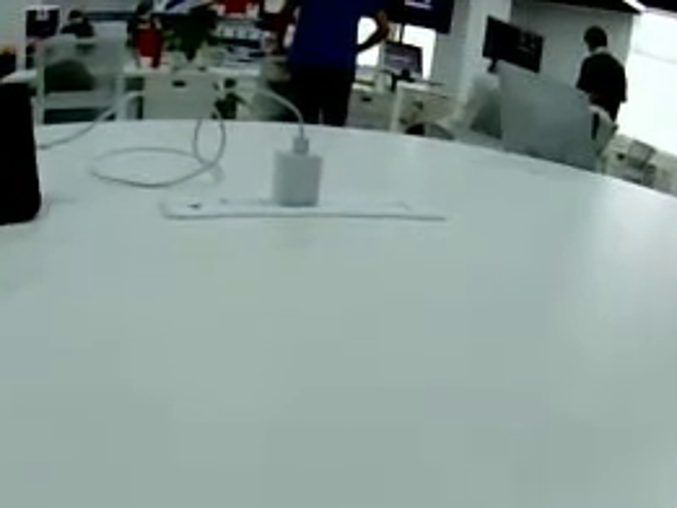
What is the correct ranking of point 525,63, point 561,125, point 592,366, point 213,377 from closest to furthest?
point 213,377 < point 592,366 < point 561,125 < point 525,63

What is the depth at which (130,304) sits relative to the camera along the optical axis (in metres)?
0.314

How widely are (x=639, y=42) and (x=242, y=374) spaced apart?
6.637 m

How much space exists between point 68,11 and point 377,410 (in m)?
6.596

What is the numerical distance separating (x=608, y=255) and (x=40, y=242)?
1.997 ft

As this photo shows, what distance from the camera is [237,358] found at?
0.277m

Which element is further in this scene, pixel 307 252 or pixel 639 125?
pixel 639 125

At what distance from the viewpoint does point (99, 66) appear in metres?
2.700

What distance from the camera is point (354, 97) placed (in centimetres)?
385.2

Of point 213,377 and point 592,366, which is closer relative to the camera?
point 213,377

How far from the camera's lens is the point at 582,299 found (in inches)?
18.04

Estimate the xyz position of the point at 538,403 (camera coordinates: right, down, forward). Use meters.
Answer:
(0.113, 0.078, 0.287)

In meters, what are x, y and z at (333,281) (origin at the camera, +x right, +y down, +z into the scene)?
(-0.004, 0.019, 0.391)

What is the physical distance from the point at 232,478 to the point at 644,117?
20.709ft

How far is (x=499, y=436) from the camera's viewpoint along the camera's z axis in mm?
252

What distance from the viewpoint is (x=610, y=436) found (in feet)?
0.882

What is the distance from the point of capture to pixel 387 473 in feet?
0.711

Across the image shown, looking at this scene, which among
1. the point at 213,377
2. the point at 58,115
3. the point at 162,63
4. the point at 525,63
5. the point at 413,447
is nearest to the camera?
the point at 413,447

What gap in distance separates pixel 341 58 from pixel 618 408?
10.134 ft

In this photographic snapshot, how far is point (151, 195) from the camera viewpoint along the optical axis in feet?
1.717

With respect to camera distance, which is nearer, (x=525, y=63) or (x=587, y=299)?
(x=587, y=299)

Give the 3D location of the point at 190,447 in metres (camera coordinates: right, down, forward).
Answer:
(-0.060, 0.078, 0.210)

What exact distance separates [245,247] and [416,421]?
219 mm
